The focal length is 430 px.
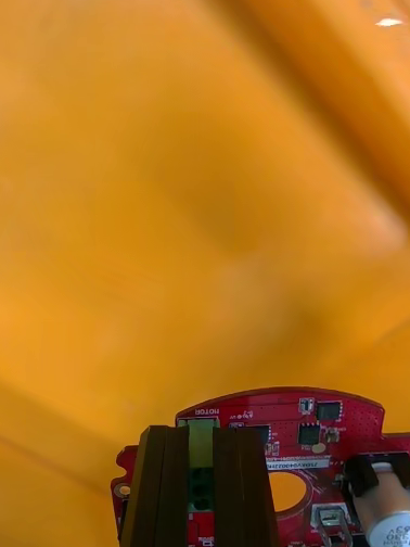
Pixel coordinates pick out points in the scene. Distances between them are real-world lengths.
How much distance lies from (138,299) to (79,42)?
4.66 inches

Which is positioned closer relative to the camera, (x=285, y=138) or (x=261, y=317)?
(x=285, y=138)

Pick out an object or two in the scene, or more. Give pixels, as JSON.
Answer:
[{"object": "circuit board", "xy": [319, 422]}]

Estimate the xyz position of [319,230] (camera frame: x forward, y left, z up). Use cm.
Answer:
(20.0, -5.4, 2.0)

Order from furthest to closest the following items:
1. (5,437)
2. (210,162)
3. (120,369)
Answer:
1. (5,437)
2. (120,369)
3. (210,162)

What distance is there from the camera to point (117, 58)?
156 mm

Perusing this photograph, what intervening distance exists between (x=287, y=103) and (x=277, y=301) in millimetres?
98

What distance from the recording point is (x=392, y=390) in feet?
0.72

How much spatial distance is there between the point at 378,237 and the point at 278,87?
87 millimetres

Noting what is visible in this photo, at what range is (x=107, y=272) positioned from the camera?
0.21 meters

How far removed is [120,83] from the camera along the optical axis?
0.529 feet

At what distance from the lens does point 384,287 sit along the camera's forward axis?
0.22 m

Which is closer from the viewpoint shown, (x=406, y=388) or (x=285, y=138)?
(x=285, y=138)

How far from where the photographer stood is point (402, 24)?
3.86 inches

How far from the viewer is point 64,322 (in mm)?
223

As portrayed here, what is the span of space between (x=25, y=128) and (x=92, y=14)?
52mm

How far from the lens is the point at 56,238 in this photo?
19.6cm

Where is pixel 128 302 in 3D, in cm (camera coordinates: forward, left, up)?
(21.7, 3.9, -1.4)
